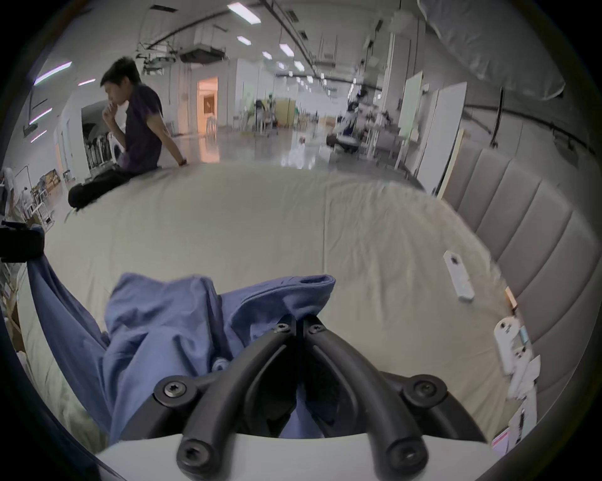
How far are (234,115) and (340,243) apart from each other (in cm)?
664.4

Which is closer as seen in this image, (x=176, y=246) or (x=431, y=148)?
(x=176, y=246)

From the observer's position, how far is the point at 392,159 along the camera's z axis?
4.114 metres

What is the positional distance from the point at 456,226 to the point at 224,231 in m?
0.945

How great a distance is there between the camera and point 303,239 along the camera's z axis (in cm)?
43.8

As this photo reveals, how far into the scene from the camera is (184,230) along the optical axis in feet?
1.355

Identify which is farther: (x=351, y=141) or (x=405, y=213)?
(x=351, y=141)

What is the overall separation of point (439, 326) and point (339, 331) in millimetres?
216

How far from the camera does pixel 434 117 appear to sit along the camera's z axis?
2.025 meters

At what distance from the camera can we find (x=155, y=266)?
298 millimetres

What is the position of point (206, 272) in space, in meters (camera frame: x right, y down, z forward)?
(-0.186, 0.063, 0.315)

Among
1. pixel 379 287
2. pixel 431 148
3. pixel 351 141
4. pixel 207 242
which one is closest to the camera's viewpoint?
pixel 379 287

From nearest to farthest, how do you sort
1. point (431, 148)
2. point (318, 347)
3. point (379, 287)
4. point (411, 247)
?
point (318, 347) < point (379, 287) < point (411, 247) < point (431, 148)

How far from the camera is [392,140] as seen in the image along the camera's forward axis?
311.8 centimetres

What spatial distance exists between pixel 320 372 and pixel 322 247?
356 millimetres

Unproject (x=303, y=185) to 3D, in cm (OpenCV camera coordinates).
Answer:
(1.0, -24.4, 75.4)

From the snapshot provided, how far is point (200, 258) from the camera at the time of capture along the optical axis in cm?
34.3

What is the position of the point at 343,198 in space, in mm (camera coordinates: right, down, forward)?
(169, -171, 687)

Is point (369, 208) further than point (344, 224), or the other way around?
point (369, 208)

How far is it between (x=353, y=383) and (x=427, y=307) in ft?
1.178

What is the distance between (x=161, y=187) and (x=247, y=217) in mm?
572

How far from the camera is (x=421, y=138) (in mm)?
2594

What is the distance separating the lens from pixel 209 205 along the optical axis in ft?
1.758
